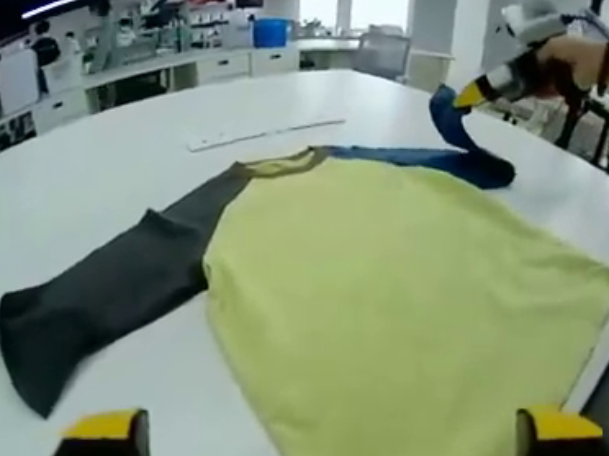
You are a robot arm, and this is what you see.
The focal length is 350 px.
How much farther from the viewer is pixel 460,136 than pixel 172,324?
Pixel 460,136 is farther from the camera than pixel 172,324 by 18.2 centimeters.

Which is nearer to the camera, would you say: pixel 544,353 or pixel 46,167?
The nearer to the camera, of pixel 544,353 and pixel 46,167, is pixel 544,353.

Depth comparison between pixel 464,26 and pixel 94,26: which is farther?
Seen from the camera, of pixel 464,26 and pixel 94,26 the further one is pixel 94,26.

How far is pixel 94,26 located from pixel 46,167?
The real-world distance between pixel 94,26 and pixel 46,167 is approximately 615.3 centimeters.

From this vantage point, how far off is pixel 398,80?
From where the picture was taken, pixel 398,80 is about 251.3 centimeters away.

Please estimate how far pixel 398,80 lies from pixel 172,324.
Measured point to point, pixel 398,80 and pixel 172,324 are 272.6 centimeters apart.

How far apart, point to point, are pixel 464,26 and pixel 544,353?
As the crow flies, pixel 464,26 to pixel 544,353 is 478.8 centimeters.

